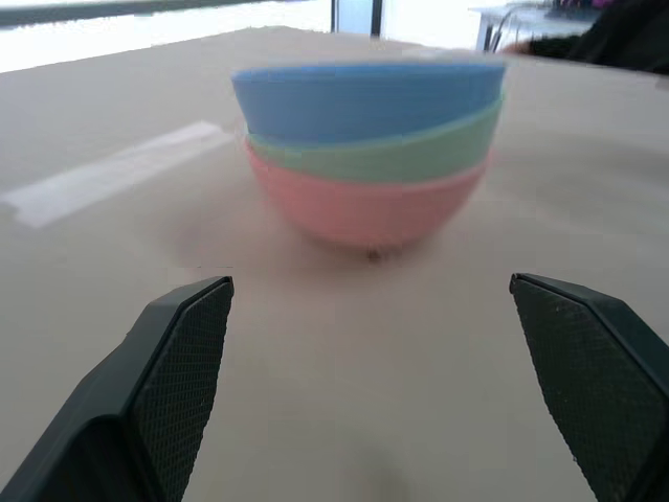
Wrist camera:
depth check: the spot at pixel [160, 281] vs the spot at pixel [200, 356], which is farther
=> spot at pixel [160, 281]
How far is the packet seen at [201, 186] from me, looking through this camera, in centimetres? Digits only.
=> Not in the image.
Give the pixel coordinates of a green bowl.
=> [419, 150]
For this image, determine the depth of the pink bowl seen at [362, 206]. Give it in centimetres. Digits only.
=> 19.6
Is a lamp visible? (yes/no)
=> No.
